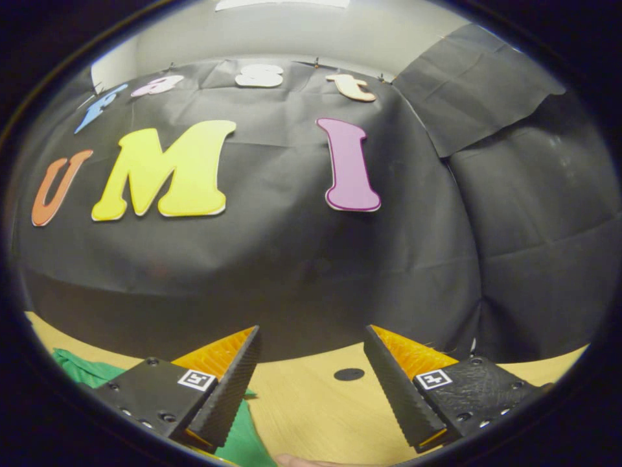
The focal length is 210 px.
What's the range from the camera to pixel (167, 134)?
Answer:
0.387 m
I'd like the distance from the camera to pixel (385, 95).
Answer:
0.721 m
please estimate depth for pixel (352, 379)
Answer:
0.264 m
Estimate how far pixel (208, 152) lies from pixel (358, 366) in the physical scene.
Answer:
0.600 m
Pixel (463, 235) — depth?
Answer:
0.518 m
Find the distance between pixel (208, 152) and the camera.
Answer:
0.397 m
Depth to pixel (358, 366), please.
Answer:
0.310 m
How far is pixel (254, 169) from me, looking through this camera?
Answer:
0.408 m
